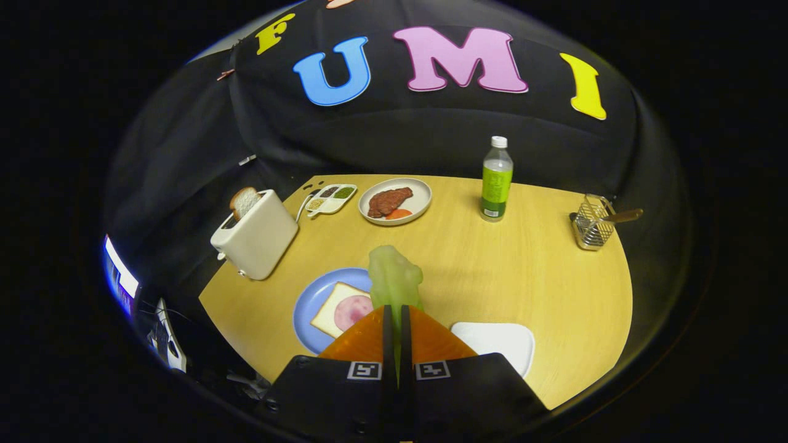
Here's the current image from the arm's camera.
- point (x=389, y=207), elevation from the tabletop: 2.6 centimeters
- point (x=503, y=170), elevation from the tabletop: 15.3 centimeters
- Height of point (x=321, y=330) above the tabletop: 2.1 centimeters
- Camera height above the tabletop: 33.6 centimeters
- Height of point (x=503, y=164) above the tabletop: 16.5 centimeters
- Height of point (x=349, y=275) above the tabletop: 1.7 centimeters
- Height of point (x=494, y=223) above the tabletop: 0.0 centimeters
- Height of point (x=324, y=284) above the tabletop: 1.9 centimeters
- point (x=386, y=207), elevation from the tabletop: 2.8 centimeters
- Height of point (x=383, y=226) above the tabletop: 0.0 centimeters
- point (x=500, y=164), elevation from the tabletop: 16.5 centimeters
